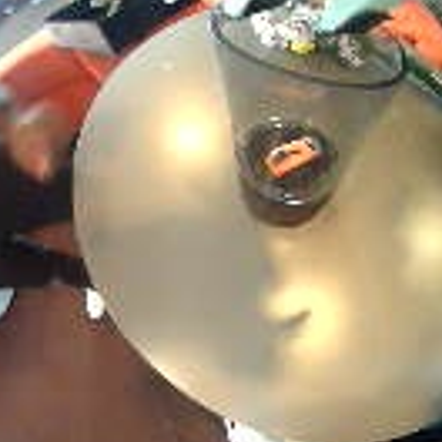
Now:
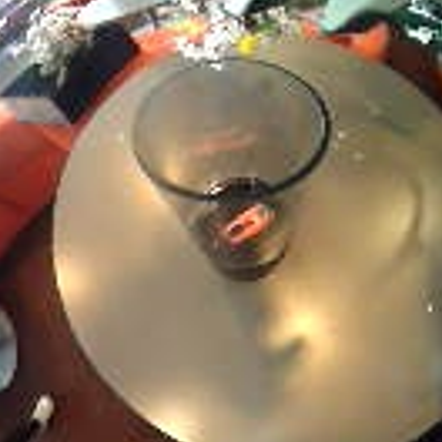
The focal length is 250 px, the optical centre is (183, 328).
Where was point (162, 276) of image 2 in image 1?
[187, 209]
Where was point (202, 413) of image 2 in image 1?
[199, 362]
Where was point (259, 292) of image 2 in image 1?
[286, 245]
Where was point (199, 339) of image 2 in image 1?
[214, 282]
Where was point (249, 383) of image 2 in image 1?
[257, 337]
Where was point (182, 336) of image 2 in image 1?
[197, 275]
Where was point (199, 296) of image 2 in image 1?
[223, 236]
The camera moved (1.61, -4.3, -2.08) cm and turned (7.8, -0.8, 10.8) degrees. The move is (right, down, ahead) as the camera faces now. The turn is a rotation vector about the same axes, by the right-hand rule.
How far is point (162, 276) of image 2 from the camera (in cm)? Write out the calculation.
Match in image 1: (187, 209)
Lens distortion: too large to triangulate
Depth ~ 39.3 cm
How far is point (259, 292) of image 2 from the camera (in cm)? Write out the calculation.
Match in image 1: (286, 245)
Lens distortion: too large to triangulate
Depth ~ 35.7 cm
